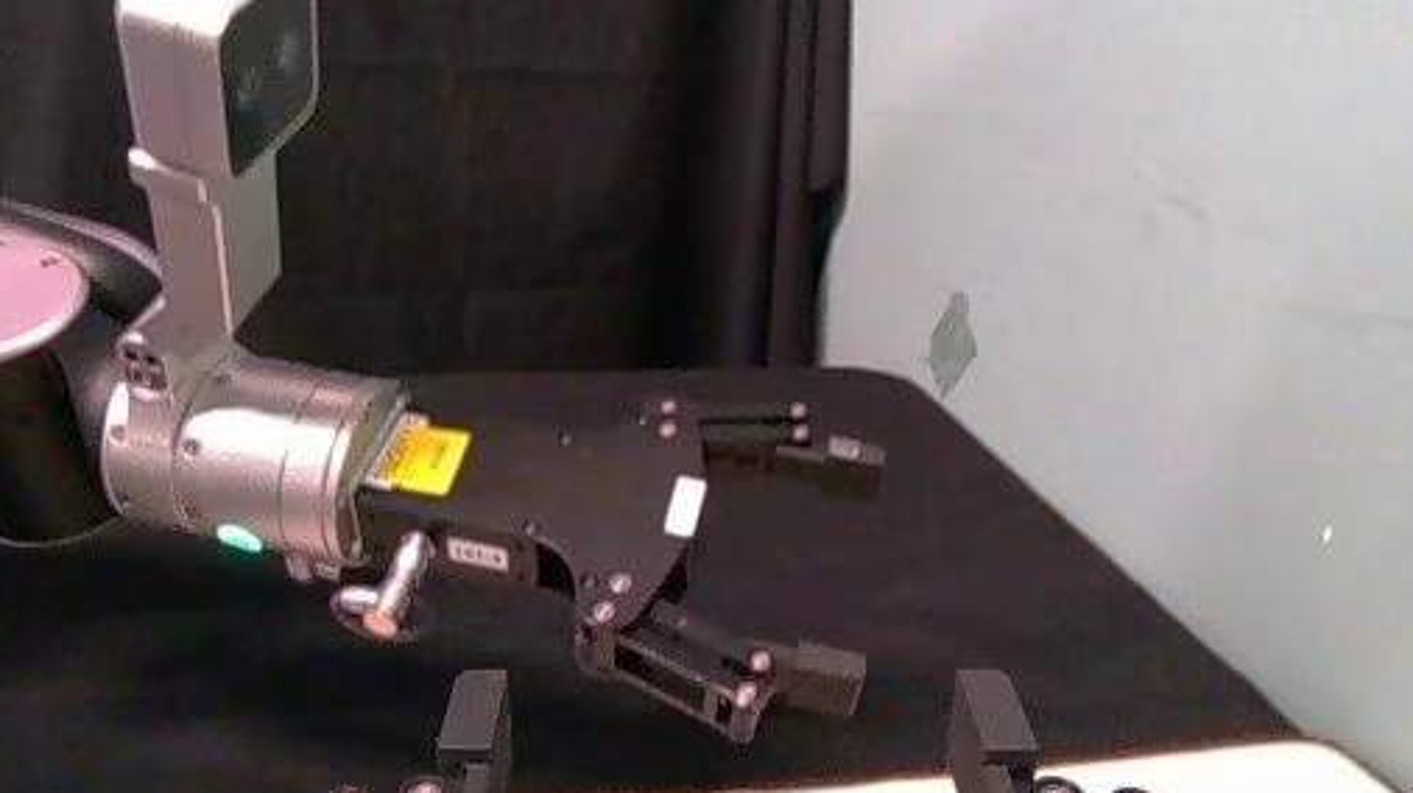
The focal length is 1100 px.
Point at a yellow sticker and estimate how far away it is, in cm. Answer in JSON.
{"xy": [423, 462], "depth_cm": 32.5}
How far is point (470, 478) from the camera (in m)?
0.322
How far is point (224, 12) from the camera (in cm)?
22.4
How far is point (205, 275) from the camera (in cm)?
27.7
